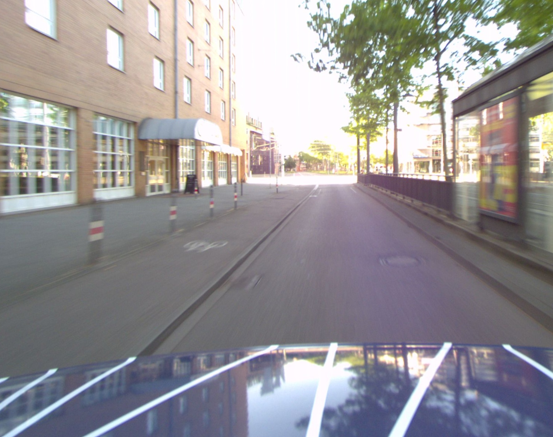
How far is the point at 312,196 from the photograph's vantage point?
2168 centimetres

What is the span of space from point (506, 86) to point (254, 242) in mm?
5973

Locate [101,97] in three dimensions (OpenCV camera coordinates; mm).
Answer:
(-7093, -5111, 14977)

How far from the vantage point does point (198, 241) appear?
27.5ft

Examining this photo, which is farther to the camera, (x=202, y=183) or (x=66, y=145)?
(x=202, y=183)

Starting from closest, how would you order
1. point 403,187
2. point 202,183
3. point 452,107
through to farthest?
1. point 452,107
2. point 403,187
3. point 202,183

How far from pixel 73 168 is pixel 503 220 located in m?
14.6

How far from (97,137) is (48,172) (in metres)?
4.85

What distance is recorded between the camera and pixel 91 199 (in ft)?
49.0

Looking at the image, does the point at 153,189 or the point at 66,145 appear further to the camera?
the point at 153,189

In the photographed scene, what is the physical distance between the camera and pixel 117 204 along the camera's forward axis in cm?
1618

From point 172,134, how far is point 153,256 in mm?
11710

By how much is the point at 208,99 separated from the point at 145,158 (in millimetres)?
10985

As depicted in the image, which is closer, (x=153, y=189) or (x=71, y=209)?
(x=71, y=209)

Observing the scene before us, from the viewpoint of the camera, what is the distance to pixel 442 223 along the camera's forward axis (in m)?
7.19

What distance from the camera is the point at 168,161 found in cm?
2164

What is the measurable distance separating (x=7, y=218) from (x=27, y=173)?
157 centimetres

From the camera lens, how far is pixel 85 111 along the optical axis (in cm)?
1416

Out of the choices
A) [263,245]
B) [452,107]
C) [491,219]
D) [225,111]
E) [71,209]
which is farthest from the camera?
[225,111]

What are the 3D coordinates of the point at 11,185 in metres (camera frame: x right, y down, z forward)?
(-7.89, -1.14, 11.82)

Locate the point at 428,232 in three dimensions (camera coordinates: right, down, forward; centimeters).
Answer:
(348, 32, 728)

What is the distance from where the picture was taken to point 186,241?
332 inches

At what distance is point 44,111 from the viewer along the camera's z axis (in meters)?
12.7
